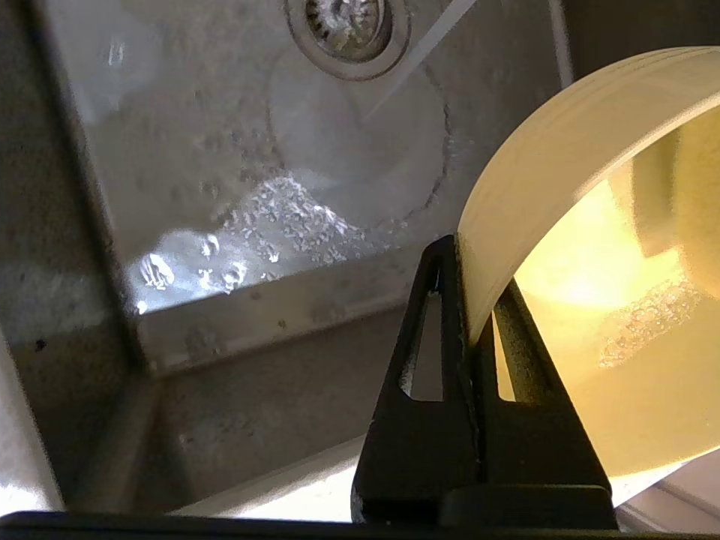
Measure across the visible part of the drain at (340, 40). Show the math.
Actual size: about 10.7 cm
Opposite edges: (295, 40), (408, 40)
Size in the image = 408 - 295 = 113 px
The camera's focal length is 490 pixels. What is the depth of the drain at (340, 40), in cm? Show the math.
Depth = focal length * actual size / size in the image = 490 * 10.7 / 113 = 46.4 cm
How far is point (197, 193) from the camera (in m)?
0.389
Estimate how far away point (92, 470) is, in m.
0.228
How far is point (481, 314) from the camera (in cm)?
9.8
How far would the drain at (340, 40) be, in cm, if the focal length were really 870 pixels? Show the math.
Depth = focal length * actual size / size in the image = 870 * 10.7 / 113 = 82.4 cm
